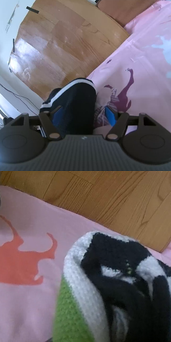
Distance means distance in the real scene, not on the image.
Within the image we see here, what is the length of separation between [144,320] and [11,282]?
121mm

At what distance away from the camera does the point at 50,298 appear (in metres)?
0.18

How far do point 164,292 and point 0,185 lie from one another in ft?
1.20

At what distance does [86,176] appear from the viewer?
39.1cm

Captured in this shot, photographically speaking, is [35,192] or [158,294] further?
[35,192]

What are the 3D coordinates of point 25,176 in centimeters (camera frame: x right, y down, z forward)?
(-12.5, -16.2, 36.4)

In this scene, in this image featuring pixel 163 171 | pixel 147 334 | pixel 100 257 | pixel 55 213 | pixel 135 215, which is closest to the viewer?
pixel 147 334

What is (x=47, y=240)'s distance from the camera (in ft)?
0.85

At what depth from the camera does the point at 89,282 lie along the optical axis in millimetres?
98

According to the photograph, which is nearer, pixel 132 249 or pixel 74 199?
pixel 132 249

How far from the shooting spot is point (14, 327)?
0.433 ft

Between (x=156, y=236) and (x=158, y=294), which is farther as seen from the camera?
(x=156, y=236)

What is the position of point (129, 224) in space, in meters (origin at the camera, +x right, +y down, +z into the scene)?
(0.107, -0.082, 0.478)

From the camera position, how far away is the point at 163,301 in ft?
0.32

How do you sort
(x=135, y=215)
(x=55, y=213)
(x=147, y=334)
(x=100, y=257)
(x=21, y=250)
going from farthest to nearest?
(x=135, y=215) → (x=55, y=213) → (x=21, y=250) → (x=100, y=257) → (x=147, y=334)

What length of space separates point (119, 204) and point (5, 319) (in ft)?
1.24

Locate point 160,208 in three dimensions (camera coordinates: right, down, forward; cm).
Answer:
(18.4, -12.7, 46.9)

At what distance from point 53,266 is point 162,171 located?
0.35m

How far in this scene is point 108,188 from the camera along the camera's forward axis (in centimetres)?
41.6

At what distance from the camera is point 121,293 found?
0.10 metres

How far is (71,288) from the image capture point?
0.10 metres

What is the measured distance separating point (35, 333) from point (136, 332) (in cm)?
8.2

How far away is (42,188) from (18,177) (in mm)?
57
